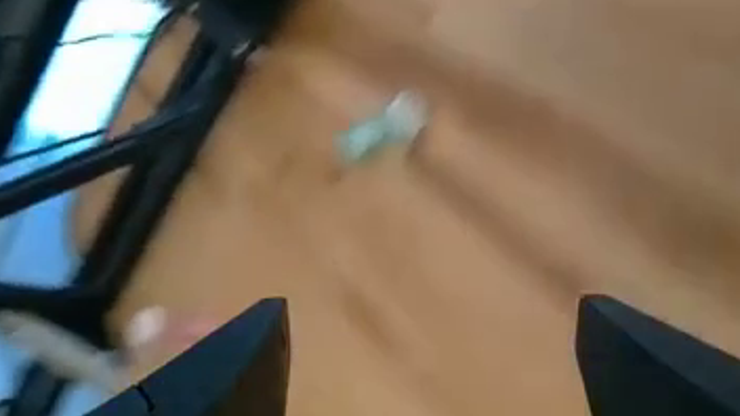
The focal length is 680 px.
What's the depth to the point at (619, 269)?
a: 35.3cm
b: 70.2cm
a

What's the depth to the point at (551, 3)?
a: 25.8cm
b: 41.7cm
b

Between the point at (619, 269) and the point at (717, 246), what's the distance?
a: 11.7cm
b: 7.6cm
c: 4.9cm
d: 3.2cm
c

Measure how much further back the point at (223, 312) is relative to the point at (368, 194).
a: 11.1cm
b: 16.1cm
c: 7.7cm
c

